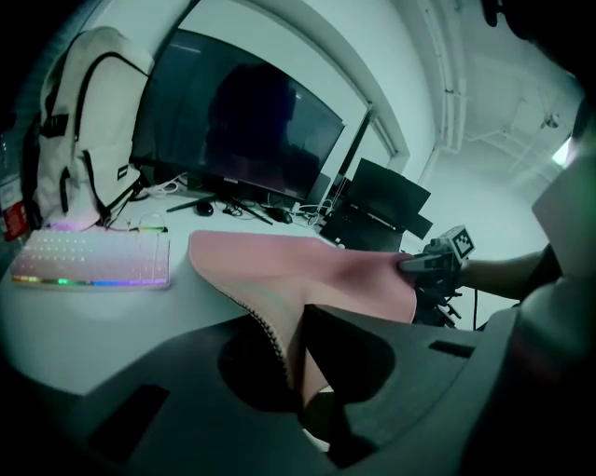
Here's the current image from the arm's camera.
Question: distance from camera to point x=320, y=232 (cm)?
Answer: The camera sees point x=320, y=232 at a depth of 61.9 cm.

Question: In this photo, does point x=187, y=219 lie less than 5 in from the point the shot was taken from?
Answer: no

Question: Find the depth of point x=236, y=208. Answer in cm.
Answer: Looking through the camera, point x=236, y=208 is about 48.7 cm away.

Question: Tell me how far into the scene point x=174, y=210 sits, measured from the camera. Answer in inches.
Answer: Measured from the camera, point x=174, y=210 is 12.5 in away.

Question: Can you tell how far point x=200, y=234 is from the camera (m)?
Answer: The distance from the camera to point x=200, y=234 is 0.286 m.

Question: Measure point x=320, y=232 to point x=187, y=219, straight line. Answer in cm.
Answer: distance from point x=320, y=232 to point x=187, y=219 is roughly 49.4 cm

